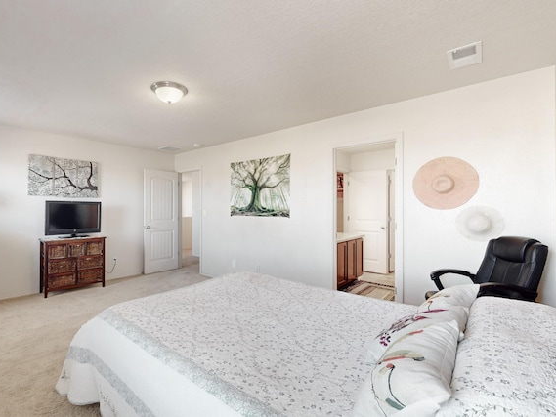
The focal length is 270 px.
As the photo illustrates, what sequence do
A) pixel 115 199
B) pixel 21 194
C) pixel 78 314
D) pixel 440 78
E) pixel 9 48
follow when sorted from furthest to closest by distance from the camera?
pixel 115 199 > pixel 21 194 > pixel 78 314 > pixel 440 78 > pixel 9 48

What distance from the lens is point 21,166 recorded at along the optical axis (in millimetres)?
4131

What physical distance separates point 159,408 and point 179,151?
5.23 metres

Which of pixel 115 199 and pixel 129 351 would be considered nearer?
pixel 129 351

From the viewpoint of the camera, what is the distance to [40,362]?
7.73 ft

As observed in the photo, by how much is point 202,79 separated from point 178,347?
2.21 m

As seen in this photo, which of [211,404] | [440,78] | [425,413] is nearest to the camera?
[425,413]

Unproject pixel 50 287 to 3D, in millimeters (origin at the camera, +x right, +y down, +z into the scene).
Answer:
(-3299, 1148, 4051)

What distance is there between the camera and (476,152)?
8.51ft

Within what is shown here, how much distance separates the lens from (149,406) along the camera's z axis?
48.5 inches

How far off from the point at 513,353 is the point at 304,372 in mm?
715

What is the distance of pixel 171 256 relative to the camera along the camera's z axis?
5.83 meters

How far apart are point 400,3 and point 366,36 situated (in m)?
0.32

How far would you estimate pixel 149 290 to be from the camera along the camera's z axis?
436 cm

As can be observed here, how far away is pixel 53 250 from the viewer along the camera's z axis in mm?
4062

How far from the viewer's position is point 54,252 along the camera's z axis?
4073 mm

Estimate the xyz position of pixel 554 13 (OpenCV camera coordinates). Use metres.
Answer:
(1.69, -1.20, 1.64)

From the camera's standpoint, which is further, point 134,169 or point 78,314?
point 134,169

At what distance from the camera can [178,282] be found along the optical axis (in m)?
4.81

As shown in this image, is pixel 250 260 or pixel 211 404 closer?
pixel 211 404

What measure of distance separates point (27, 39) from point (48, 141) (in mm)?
3051

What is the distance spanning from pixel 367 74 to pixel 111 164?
15.3 ft

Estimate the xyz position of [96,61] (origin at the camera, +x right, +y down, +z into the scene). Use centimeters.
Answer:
(-144, -117, 221)
